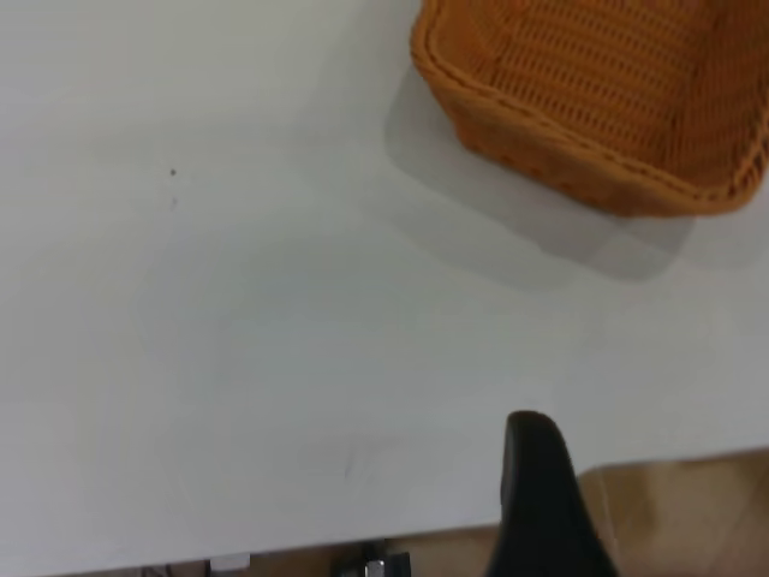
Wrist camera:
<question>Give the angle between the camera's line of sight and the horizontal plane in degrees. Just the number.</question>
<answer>69</answer>
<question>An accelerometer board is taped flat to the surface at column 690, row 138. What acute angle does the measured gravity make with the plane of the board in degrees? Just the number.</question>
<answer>24</answer>
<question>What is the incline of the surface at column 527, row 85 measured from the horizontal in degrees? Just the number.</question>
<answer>5</answer>
